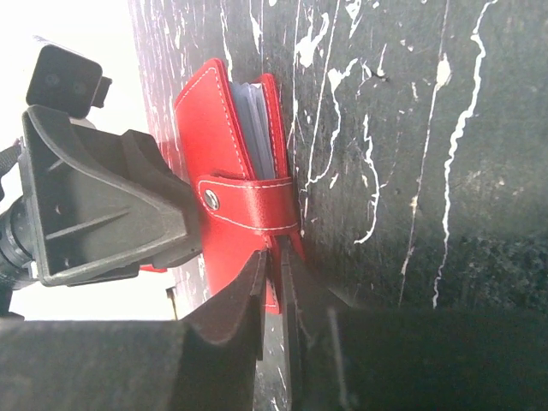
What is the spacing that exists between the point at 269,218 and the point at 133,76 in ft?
1.616

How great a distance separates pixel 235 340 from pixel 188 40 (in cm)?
23.2

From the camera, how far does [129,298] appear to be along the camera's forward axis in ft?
2.327

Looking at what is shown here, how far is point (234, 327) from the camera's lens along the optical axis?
0.233ft

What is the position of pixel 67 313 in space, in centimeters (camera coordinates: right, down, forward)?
(-37.0, 19.4, 66.4)

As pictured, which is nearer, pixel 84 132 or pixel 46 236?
pixel 46 236

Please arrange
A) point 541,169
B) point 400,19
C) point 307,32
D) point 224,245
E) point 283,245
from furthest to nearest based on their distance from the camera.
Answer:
point 224,245
point 283,245
point 307,32
point 400,19
point 541,169

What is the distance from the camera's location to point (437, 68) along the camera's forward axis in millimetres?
77

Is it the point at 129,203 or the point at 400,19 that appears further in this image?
the point at 129,203

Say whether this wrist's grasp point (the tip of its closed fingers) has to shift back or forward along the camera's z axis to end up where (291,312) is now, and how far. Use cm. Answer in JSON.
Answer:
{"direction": "back", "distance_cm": 5.4}

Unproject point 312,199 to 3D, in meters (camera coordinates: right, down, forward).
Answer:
(0.014, -0.002, 0.137)

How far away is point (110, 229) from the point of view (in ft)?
0.614

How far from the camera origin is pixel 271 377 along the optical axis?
22.9 centimetres

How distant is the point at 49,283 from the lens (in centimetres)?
18.7

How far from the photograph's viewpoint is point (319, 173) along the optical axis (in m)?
0.128

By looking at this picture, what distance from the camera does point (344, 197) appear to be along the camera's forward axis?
0.117 metres

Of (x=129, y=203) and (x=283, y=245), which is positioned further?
(x=129, y=203)

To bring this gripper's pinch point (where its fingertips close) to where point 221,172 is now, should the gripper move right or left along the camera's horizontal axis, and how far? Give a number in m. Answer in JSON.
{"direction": "left", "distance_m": 0.023}

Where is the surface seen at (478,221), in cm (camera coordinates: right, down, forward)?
(4.2, 0.3, 7.5)

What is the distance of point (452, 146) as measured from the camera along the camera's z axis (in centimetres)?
7.7

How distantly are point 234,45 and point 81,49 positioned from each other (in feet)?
1.439

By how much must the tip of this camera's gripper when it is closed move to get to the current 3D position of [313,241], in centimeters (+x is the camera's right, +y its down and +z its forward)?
(1.5, -0.7, -0.6)

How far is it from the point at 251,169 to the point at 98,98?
185mm

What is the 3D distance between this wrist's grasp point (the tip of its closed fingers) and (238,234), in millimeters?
20

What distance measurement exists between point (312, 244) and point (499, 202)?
0.266ft

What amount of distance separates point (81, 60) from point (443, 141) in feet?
0.817

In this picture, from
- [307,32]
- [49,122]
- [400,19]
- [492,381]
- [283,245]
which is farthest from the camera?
[49,122]
